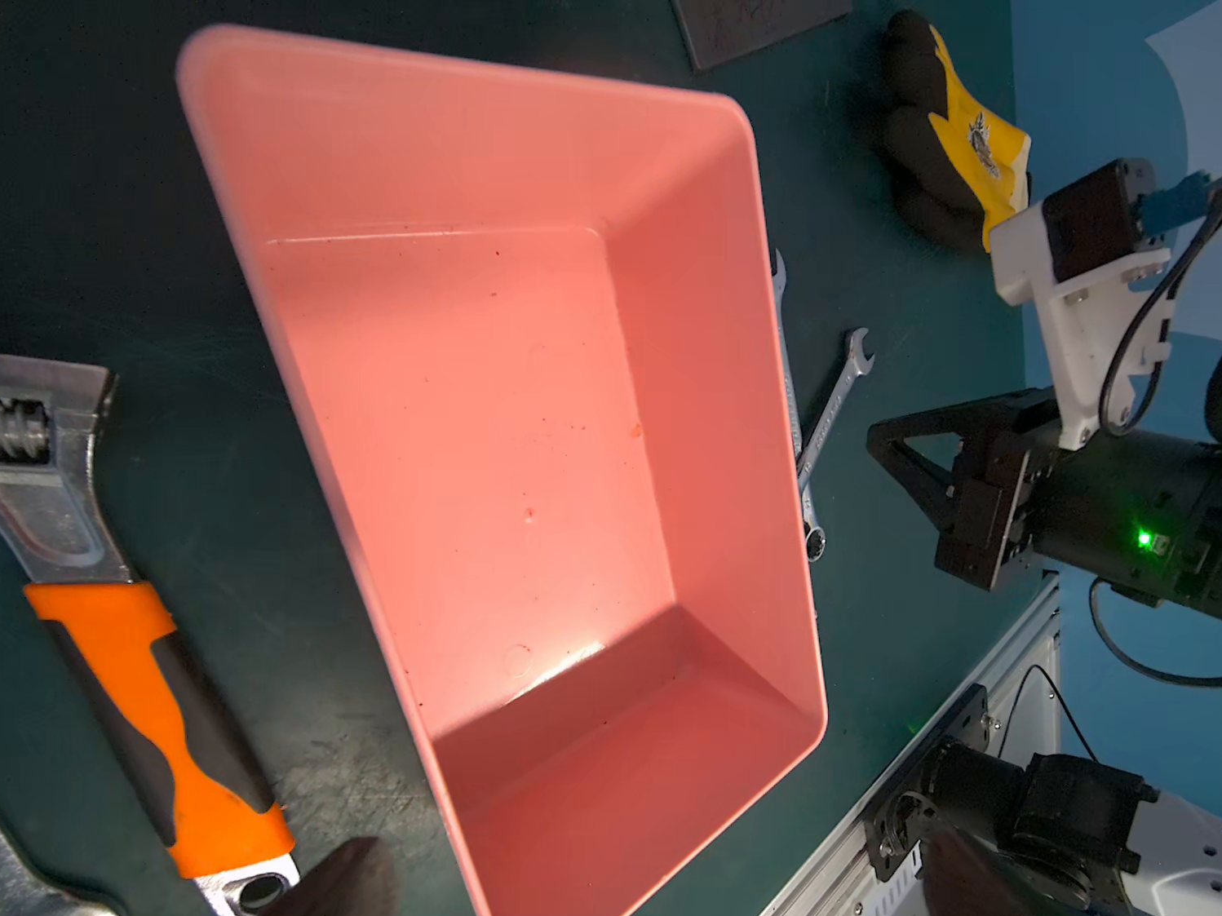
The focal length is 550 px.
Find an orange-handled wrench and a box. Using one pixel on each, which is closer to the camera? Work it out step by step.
Orange-handled wrench: pixel (151, 711), depth ≈ 15.8 cm
Box: pixel (481, 425), depth ≈ 21.9 cm
Compare the depths: 15.8 < 21.9
Answer: orange-handled wrench
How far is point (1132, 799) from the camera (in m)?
0.378
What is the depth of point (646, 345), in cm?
25.0
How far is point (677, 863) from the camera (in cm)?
19.9
